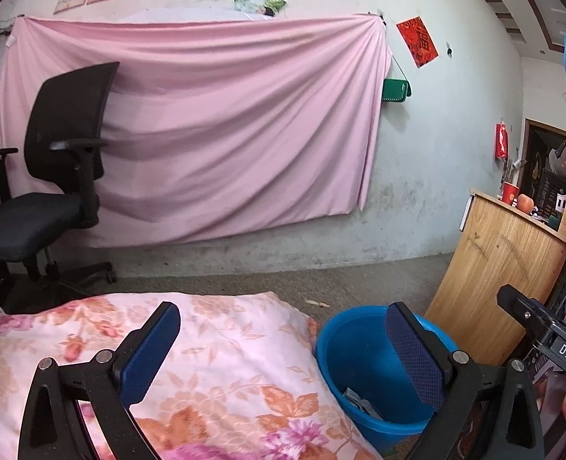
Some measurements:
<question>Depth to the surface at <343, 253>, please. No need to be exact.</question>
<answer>147 centimeters</answer>
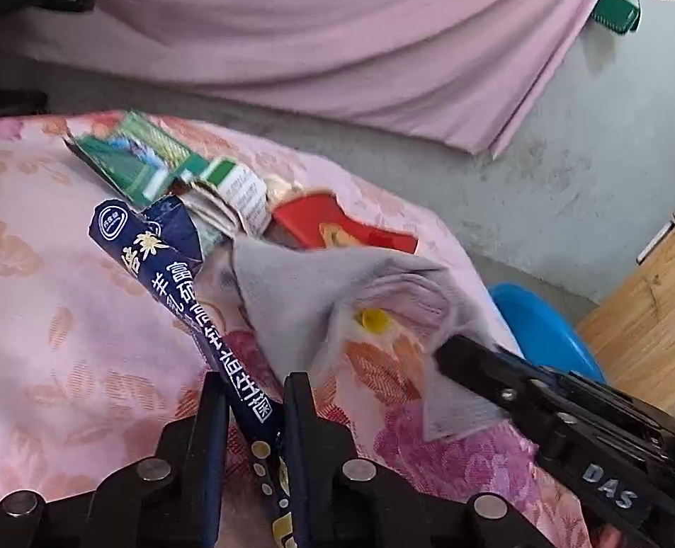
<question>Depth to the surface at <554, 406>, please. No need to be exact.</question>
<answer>14 centimeters</answer>
